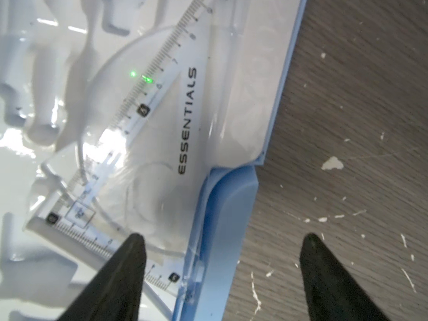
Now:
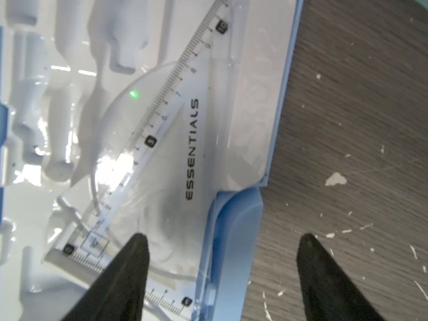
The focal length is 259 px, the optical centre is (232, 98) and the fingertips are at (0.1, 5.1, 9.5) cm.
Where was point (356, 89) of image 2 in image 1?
[361, 71]
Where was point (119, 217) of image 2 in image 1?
[107, 188]
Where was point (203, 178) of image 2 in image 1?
[197, 152]
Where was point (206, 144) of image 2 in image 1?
[202, 117]
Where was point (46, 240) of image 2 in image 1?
[28, 207]
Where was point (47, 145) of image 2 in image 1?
[31, 106]
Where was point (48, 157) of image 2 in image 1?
[31, 119]
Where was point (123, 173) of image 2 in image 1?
[113, 142]
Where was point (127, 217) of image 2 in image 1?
[116, 188]
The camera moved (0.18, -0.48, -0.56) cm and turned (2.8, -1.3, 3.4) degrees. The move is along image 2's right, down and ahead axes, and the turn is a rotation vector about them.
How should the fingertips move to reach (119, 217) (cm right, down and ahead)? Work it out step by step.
Same point in image 1: (107, 188)
Lens distortion: small
With the camera's turn undone = (107, 188) rotated by (-2.8, 1.3, -3.4) degrees = (118, 209)
Shift in y = 209 − 217 = -8 px, too small to triangulate
Estimated depth ≈ 9.7 cm
Right of the camera ≈ -4.2 cm
Down from the camera ≈ 4.2 cm
Offset = (right, down, depth) − fingertips = (-4.2, 4.2, 9.7) − (0.1, 5.1, 9.5) = (-4.3, -0.9, 0.2) cm
Between the fingers? maybe
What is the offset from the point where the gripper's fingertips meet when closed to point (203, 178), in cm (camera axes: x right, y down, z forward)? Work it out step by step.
Same point in image 1: (197, 152)
Lens distortion: small, but non-square pixels can throw off triangulation
Estimated depth ≈ 9.8 cm
Right of the camera ≈ -1.1 cm
Down from the camera ≈ 2.8 cm
Offset = (right, down, depth) − fingertips = (-1.1, 2.8, 9.8) − (0.1, 5.1, 9.5) = (-1.2, -2.3, 0.3) cm
Between the fingers? no
